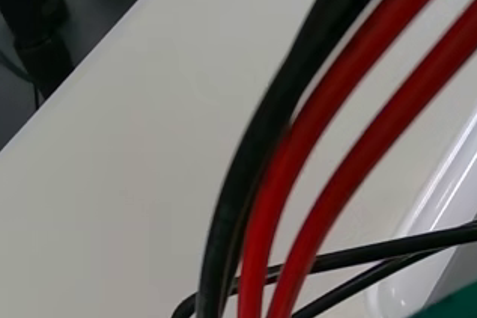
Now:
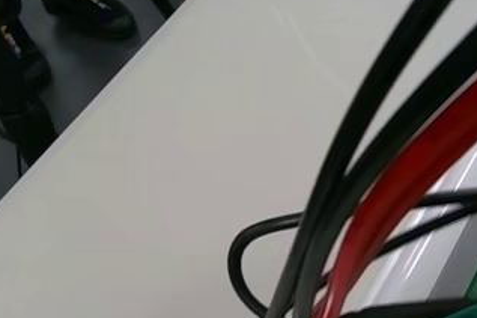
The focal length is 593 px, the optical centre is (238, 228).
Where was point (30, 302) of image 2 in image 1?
[52, 234]
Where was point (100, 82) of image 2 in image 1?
[117, 20]
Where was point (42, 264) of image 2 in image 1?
[64, 196]
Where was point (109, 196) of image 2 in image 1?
[130, 128]
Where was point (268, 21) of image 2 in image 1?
out of view
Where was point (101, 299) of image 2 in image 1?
[123, 232]
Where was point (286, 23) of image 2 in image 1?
out of view
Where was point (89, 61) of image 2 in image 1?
out of view
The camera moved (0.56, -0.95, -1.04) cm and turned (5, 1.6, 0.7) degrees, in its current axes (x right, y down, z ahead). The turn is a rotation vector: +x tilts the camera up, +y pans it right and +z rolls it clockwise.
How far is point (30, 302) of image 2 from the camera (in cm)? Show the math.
In image 1: (52, 234)
Lens distortion: small
With the camera's turn undone = (52, 234) rotated by (-5, -1.6, -0.7) degrees = (33, 289)
Shift in y = 289 - 302 = -13 px
Pixels from centre = 289 - 228 = 61 px
Depth = (focal length × move down - pixels from centre × move ahead) / shift = (593 × (-0.95) - 61 × (-1.04)) / (-13) = (-563.35 - (-63.44)) / (-13) = -499.91 / (-13) = 38.5 cm
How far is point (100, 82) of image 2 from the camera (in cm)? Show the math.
In image 1: (117, 20)
Lens distortion: small
With the camera's turn undone = (117, 20) rotated by (-5, -1.6, -0.7) degrees = (101, 77)
Shift in y = 77 - 82 = -5 px, too small to triangulate
Depth ≈ 131.3 cm
